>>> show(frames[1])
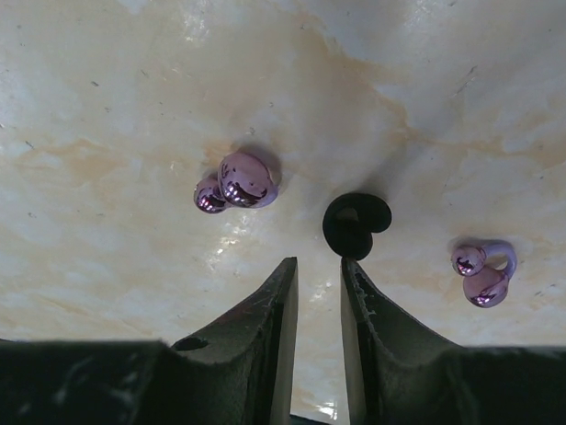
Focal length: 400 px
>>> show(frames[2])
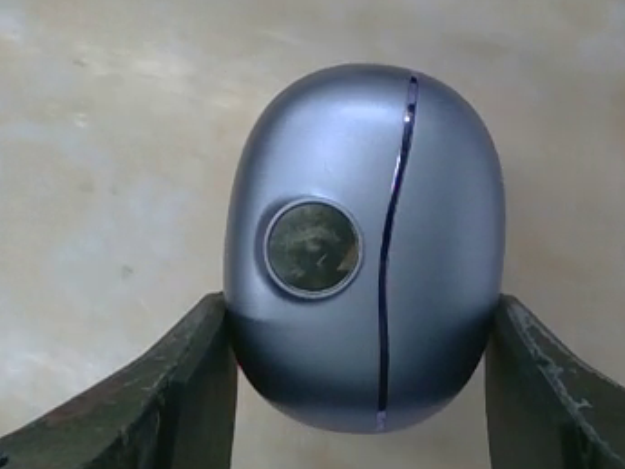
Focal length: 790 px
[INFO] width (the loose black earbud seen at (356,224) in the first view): 1.9 centimetres
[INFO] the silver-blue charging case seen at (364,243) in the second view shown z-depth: 12.3 centimetres
